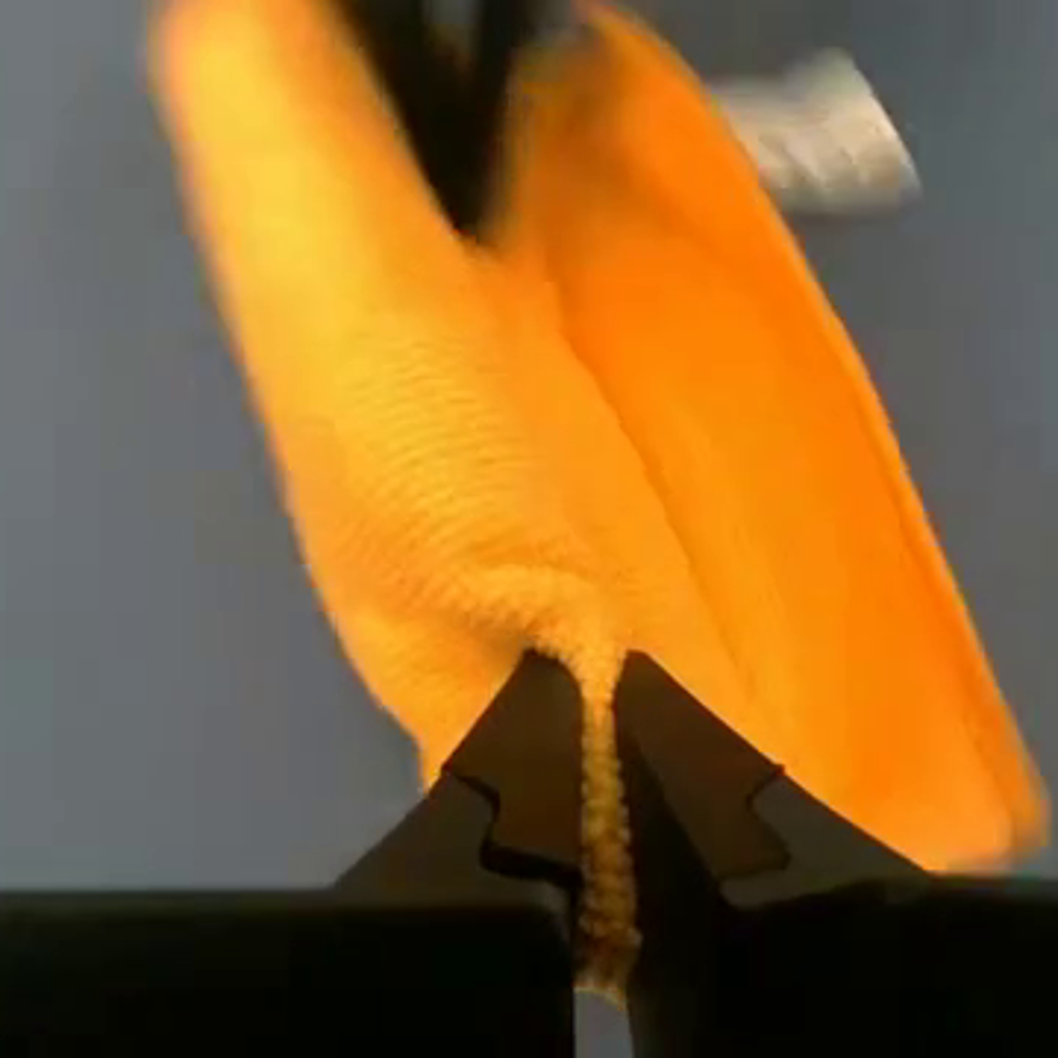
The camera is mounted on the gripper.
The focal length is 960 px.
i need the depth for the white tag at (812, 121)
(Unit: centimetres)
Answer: Approximately 17.5cm.
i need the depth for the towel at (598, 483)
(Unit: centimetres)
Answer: Approximately 14.0cm.
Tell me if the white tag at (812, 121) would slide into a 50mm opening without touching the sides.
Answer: yes
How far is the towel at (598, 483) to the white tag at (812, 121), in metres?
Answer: Close to 0.089m.
